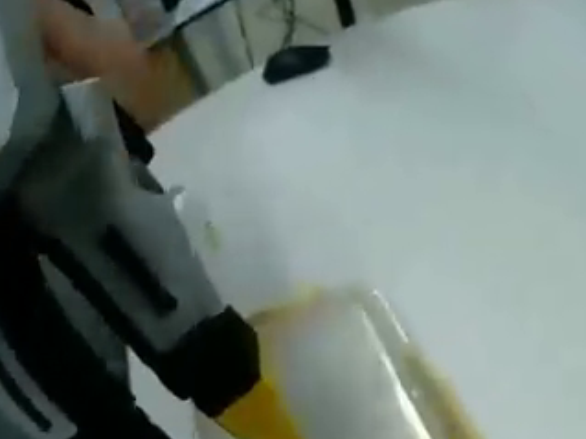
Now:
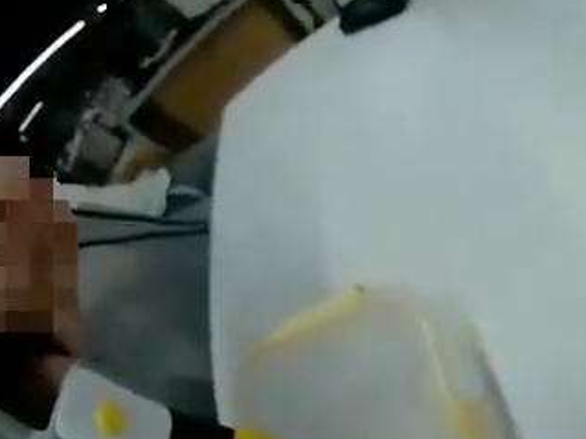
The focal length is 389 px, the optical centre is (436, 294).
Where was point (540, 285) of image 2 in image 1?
[460, 294]
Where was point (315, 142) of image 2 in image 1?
[238, 178]
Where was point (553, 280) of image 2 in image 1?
[470, 289]
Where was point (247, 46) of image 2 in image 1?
[150, 90]
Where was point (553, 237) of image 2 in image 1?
[467, 256]
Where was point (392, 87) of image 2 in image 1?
[314, 132]
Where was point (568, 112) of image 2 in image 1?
[474, 159]
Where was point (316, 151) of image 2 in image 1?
[241, 186]
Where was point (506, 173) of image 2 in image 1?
[422, 207]
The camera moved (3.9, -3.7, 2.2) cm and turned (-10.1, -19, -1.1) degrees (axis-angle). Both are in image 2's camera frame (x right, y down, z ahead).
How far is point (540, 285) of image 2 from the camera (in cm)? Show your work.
Same point in image 1: (460, 294)
Lens distortion: small
Without the rotation = (460, 294) rotated by (10.1, 19, 1.1) degrees = (600, 223)
Parallax in y = 223 - 285 = -62 px
Pixels from centre = 223 - 294 = -71 px
Depth = (focal length · move down - pixels from centre · move ahead) / parallax = (389 · (-3.7) - (-71) · 2.2) / (-62) = (-1439.3 - (-156.2)) / (-62) = -1283.1 / (-62) = 20.7 cm
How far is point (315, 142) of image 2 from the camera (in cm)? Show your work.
Same point in image 1: (238, 178)
Lens distortion: too large to triangulate
Estimated depth ≈ 34.2 cm
